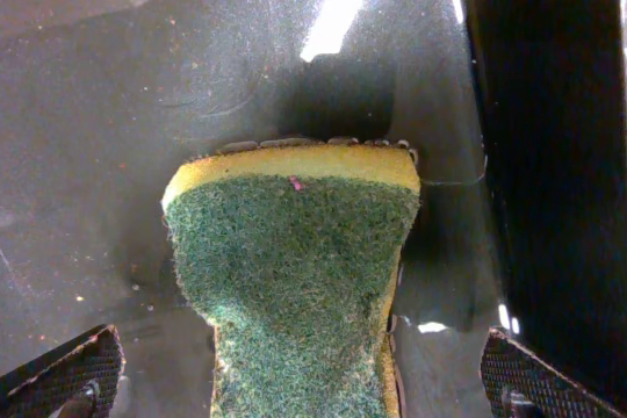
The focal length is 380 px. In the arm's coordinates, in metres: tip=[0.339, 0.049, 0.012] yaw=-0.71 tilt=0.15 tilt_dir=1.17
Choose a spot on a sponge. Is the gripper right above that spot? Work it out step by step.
Sponge: pixel (292, 216)
Spot straight below the gripper: (302, 310)
Gap right in the image ≈ -0.002 m
Gap up in the image ≈ 0.034 m
Image right, in the arm's axes = (cos(yaw), sin(yaw)) = (cos(-0.71), sin(-0.71)) = (0.758, -0.652)
Image up, in the arm's axes = (-sin(yaw), cos(yaw)) = (0.652, 0.758)
Move = gap right * image right + gap up * image up = -0.002 * (0.758, -0.652) + 0.034 * (0.652, 0.758) = (0.021, 0.027) m
Goal = tip + move = (0.339, 0.049) + (0.021, 0.027) = (0.360, 0.076) m
Distance to move = sqrt(0.021^2 + 0.027^2) = 0.034 m
Lined up (within 0.02 m)? 0.034 >= 0.02, so no
